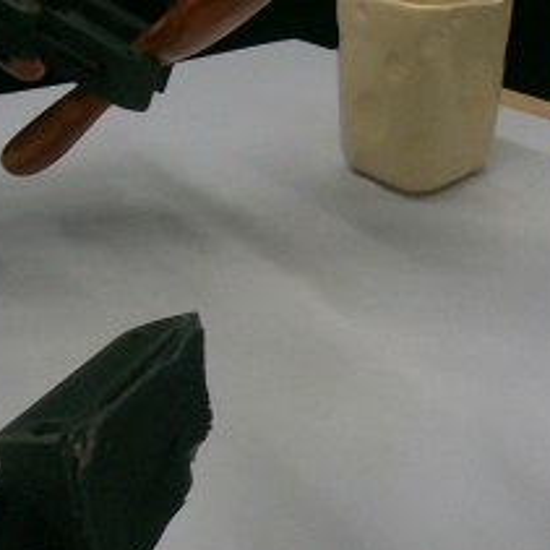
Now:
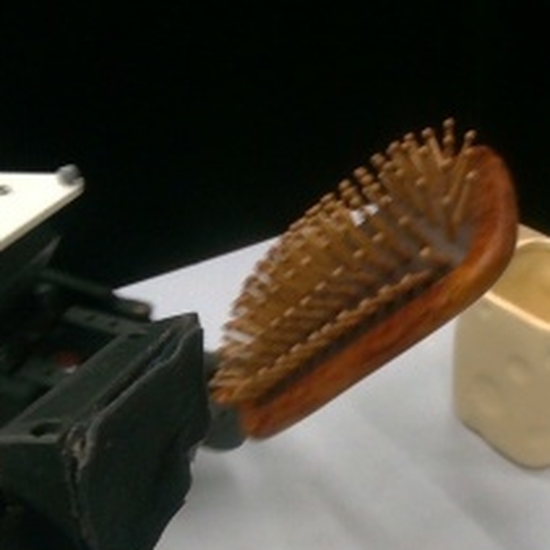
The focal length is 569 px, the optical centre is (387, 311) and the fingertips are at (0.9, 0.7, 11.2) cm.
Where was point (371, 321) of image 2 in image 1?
out of view
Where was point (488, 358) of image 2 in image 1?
[368, 69]
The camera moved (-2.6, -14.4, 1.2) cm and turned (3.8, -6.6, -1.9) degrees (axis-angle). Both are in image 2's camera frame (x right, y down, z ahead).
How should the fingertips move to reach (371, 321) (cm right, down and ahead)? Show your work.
Same point in image 1: out of view, so can't triangulate
Depth ≈ 17.4 cm
Right of the camera = (x − centre x) × depth / focal length = (371 − 387) × 17.4 / 569 = -0.5 cm
Down from the camera = (y − centre y) × depth / focal length = (321 − 311) × 17.4 / 569 = 0.3 cm
From the fingertips = (right, down, depth) − fingertips = (-0.5, 0.3, 17.4) − (0.9, 0.7, 11.2) = (-1.4, -0.4, 6.2) cm
Would closing now pinch that exact spot? no
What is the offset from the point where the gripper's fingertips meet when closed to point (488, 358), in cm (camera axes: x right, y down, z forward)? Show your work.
Same point in image 1: (368, 69)
Lens distortion: small
Without the rotation = (368, 69) rotated by (-3.8, 6.6, 1.9) degrees = (441, 112)
Shift in y = 112 − 358 = -246 px
Pixels from centre = 112 − 311 = -199 px
Depth = (focal length × move down − pixels from centre × move ahead) / shift = (569 × (-14.4) − (-199) × 1.2) / (-246) = (-8193.6 − (-238.8)) / (-246) = -7954.8 / (-246) = 32.3 cm
Right of the camera = (x − centre x) × depth / focal length = (488 − 387) × 32.3 / 569 = 5.7 cm
Down from the camera = (y − centre y) × depth / focal length = (358 − 311) × 32.3 / 569 = 2.7 cm
From the fingertips = (right, down, depth) − fingertips = (5.7, 2.7, 32.3) − (0.9, 0.7, 11.2) = (4.8, 2.0, 21.1) cm
Would closing now pinch that exact spot? no
